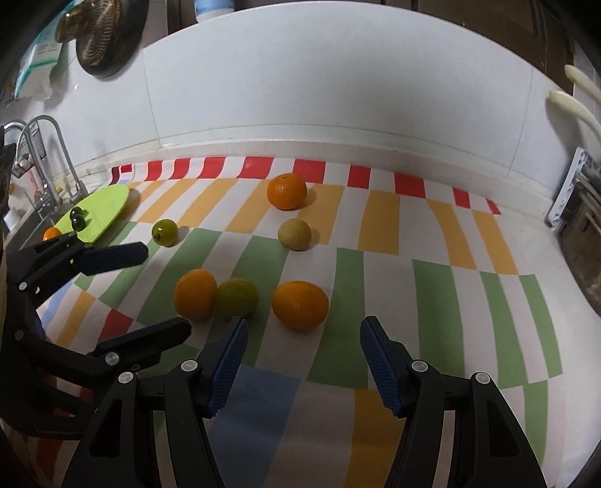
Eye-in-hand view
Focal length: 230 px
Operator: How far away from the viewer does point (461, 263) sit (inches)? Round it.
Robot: Roughly 7 inches from the viewpoint.
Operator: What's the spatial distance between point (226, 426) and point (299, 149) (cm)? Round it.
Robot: Best guess: 31 centimeters.
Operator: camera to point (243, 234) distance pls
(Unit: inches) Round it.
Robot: 9 inches from the camera.
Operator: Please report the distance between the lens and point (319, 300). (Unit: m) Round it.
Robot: Point (319, 300) sits about 0.13 meters away.
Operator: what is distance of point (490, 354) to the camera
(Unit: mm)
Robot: It's roughly 114 millimeters from the lens.
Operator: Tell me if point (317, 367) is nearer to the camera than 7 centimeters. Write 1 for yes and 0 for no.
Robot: 0
